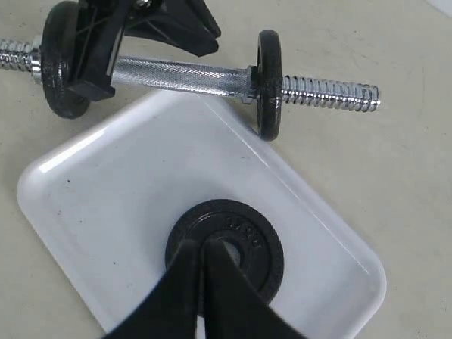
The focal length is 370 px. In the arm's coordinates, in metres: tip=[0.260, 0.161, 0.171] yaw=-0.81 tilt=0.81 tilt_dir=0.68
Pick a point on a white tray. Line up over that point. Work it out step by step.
White tray: at (119, 197)
Spot straight below the gripper: (181, 310)
Gap right in the picture ≈ -0.054 m
Gap up in the picture ≈ 0.085 m
Picture right, in the arm's axes = (cos(yaw), sin(yaw)) = (cos(-0.81), sin(-0.81)) = (0.689, -0.724)
Picture up, in the arm's axes = (-sin(yaw), cos(yaw)) = (0.724, 0.689)
Move = gap right × picture right + gap up × picture up = -0.054 × (0.689, -0.724) + 0.085 × (0.724, 0.689) = (0.024, 0.098) m
Goal = tip + move = (0.260, 0.161) + (0.024, 0.098) = (0.284, 0.259) m
Distance to move = √(0.024² + 0.098²) = 0.101 m
Lined up already (within 0.02 m)? 0.101 ≥ 0.02, so no
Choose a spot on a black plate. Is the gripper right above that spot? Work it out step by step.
Black plate: at (263, 253)
Spot straight below the gripper: (181, 310)
Gap right in the picture ≈ 0.061 m
Gap up in the picture ≈ 0.041 m
Picture right, in the arm's axes = (cos(yaw), sin(yaw)) = (cos(-0.81), sin(-0.81)) = (0.689, -0.724)
Picture up, in the arm's axes = (-sin(yaw), cos(yaw)) = (0.724, 0.689)
Move = gap right × picture right + gap up × picture up = 0.061 × (0.689, -0.724) + 0.041 × (0.724, 0.689) = (0.072, -0.016) m
Goal = tip + move = (0.260, 0.161) + (0.072, -0.016) = (0.332, 0.145) m
Distance to move = √(0.072² + (-0.016)²) = 0.074 m
Lined up (within 0.02 m)? 0.074 ≥ 0.02, so no
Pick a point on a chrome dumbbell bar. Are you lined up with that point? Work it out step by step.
Chrome dumbbell bar: at (179, 74)
Spot straight below the gripper: (181, 310)
Gap right in the picture ≈ -0.011 m
Gap up in the picture ≈ 0.171 m
Picture right, in the arm's axes = (cos(yaw), sin(yaw)) = (cos(-0.81), sin(-0.81)) = (0.689, -0.724)
Picture up, in the arm's axes = (-sin(yaw), cos(yaw)) = (0.724, 0.689)
Move = gap right × picture right + gap up × picture up = -0.011 × (0.689, -0.724) + 0.171 × (0.724, 0.689) = (0.116, 0.126) m
Goal = tip + move = (0.260, 0.161) + (0.116, 0.126) = (0.376, 0.287) m
Distance to move = √(0.116² + 0.126²) = 0.171 m
Lined up (within 0.02 m)? 0.171 ≥ 0.02, so no
